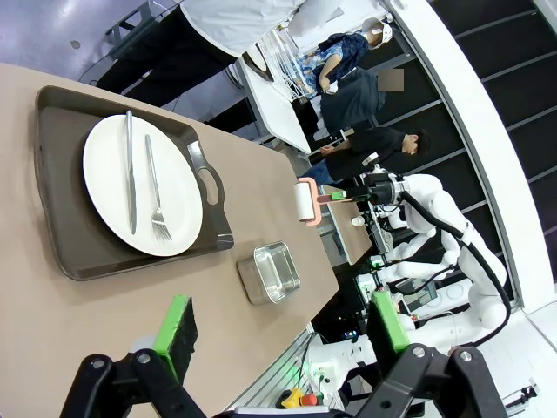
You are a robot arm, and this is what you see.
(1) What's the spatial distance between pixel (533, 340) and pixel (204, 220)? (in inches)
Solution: Just about 153 inches.
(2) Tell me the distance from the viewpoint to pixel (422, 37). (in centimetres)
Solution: That's 362 centimetres.
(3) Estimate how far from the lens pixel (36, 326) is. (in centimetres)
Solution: About 26 centimetres.
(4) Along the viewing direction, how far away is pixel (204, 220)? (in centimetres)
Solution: Its depth is about 62 centimetres.
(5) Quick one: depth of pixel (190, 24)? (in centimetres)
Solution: Approximately 91 centimetres.
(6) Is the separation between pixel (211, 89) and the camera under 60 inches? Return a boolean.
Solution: false
